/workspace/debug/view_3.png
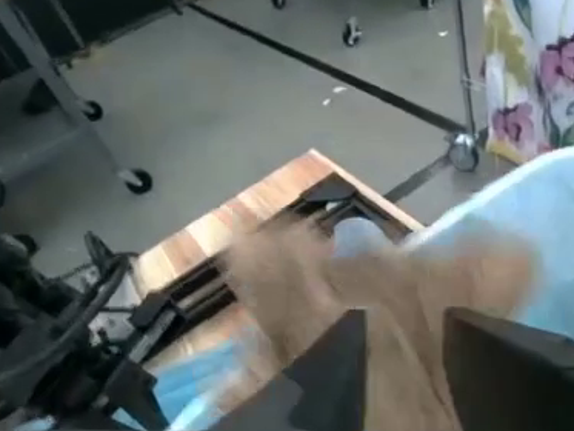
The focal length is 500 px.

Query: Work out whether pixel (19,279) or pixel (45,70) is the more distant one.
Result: pixel (45,70)
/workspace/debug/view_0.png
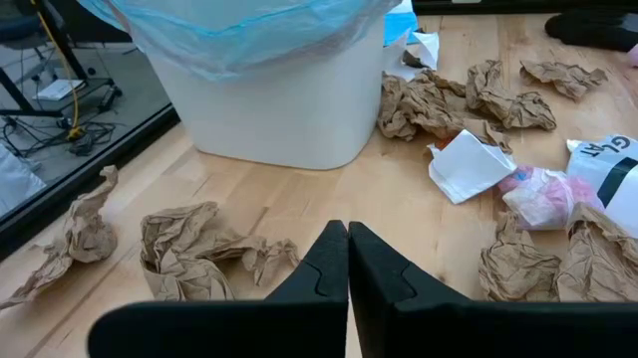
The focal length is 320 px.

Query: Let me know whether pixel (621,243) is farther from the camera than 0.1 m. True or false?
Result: true
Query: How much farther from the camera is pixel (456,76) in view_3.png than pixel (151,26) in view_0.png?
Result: 2.17 m
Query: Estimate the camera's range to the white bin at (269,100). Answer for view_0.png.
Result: approximately 0.26 m
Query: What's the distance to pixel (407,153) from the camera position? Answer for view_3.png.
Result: approximately 2.06 m
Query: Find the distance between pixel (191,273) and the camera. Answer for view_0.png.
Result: approximately 0.21 m
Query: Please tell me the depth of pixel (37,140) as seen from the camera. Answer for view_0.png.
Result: approximately 2.49 m
